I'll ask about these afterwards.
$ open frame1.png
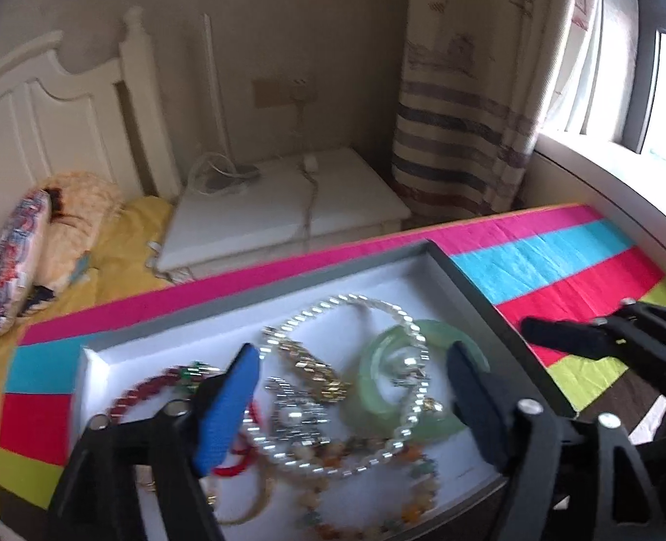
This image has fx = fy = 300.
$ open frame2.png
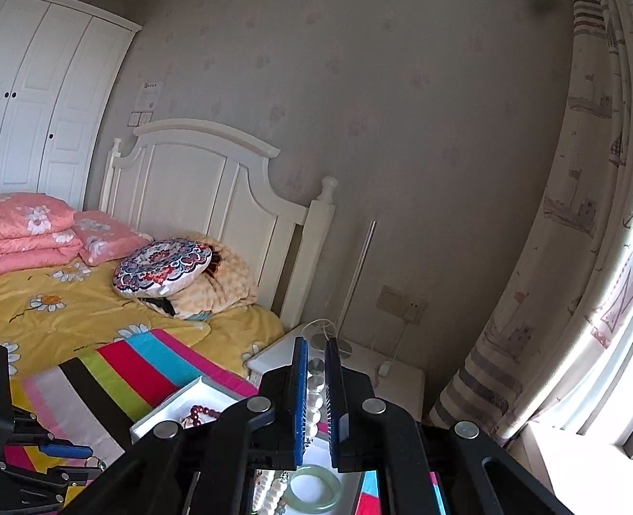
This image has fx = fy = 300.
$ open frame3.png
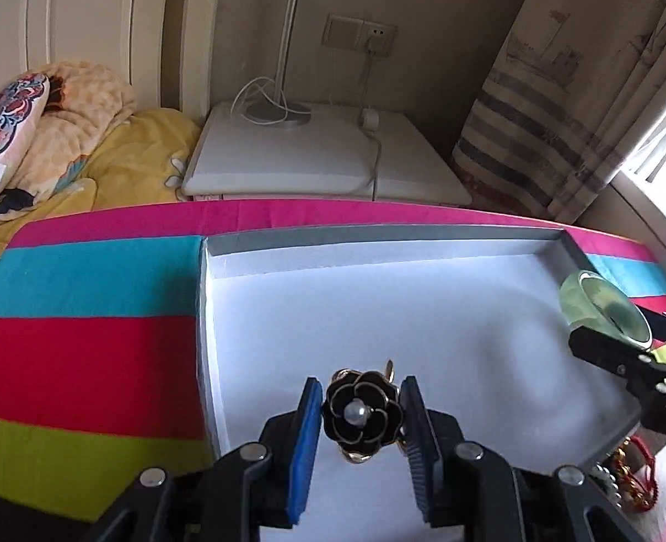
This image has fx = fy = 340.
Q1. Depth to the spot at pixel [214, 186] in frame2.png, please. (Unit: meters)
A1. The spot at pixel [214, 186] in frame2.png sits about 1.240m away.

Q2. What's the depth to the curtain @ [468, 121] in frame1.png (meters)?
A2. The depth is 0.536m.

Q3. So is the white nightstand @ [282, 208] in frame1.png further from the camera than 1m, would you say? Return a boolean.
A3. false

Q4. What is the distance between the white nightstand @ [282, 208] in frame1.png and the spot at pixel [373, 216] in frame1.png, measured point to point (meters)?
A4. It's about 0.189m.

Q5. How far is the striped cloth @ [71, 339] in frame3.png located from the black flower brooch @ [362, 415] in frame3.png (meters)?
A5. Estimated: 0.166m.

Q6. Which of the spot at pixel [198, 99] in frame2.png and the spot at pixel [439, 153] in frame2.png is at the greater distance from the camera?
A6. The spot at pixel [198, 99] in frame2.png is further away.

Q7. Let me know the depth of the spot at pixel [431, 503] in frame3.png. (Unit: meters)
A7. Somewhere near 0.062m.

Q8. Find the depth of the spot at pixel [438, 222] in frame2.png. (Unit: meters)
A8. About 0.977m from the camera.

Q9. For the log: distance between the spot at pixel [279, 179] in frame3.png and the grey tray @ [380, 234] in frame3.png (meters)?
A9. I get 0.379m.

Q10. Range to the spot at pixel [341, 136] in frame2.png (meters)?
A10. 1.074m from the camera.

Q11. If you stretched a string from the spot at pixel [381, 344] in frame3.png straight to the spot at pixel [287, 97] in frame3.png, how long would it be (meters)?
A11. My estimate is 0.805m.

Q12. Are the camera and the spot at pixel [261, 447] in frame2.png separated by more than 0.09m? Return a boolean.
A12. false

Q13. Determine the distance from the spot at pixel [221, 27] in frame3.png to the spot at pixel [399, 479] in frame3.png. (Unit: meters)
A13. Straight line: 0.885m.

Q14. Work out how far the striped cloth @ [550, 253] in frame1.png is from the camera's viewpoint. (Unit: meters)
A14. The camera is 0.255m from the striped cloth @ [550, 253] in frame1.png.

